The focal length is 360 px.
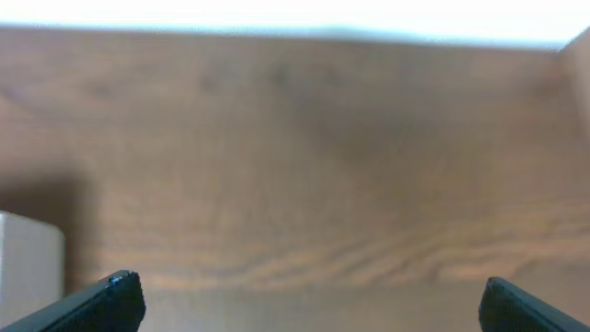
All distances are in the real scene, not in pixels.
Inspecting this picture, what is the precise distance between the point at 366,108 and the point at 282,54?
0.140 meters

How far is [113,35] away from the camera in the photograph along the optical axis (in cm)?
49.0

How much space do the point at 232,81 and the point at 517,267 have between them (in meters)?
0.435

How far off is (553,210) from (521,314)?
485 mm

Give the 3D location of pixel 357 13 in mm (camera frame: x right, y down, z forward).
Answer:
(85, -205, 481)

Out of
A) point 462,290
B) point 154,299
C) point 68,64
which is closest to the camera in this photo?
point 154,299

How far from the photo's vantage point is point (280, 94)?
484 mm

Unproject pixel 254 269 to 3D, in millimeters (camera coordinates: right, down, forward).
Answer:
(-46, 117, 402)

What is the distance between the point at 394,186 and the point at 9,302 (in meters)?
0.401

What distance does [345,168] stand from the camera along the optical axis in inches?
17.90

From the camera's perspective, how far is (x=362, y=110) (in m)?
0.486

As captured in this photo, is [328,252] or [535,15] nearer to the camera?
[328,252]

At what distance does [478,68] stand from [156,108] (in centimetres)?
46.3

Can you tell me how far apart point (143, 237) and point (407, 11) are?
438 mm

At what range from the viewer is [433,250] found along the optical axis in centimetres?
42.7

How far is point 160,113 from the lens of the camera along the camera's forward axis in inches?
18.05

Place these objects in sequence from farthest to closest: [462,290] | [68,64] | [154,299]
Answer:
[68,64] → [462,290] → [154,299]

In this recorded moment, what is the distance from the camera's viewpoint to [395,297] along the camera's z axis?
404mm

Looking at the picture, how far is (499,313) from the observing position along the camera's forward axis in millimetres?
84

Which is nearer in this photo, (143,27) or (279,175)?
(279,175)

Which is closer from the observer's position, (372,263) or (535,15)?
(372,263)

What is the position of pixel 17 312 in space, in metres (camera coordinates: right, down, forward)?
(-0.231, 0.122, 0.301)

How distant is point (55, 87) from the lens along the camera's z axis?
18.02 inches
